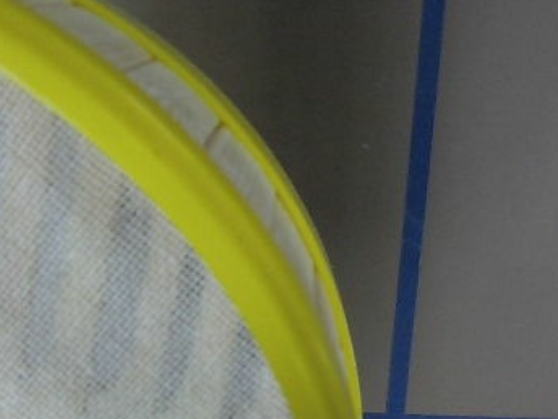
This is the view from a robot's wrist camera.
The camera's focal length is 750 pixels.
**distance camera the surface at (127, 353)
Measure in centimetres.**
17.8 centimetres

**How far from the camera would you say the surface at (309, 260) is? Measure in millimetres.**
138 millimetres

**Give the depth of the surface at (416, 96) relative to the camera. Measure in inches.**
13.7 inches

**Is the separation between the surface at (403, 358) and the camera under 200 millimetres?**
no

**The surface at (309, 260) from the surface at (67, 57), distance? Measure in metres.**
0.056 metres

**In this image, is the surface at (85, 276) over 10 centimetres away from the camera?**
yes

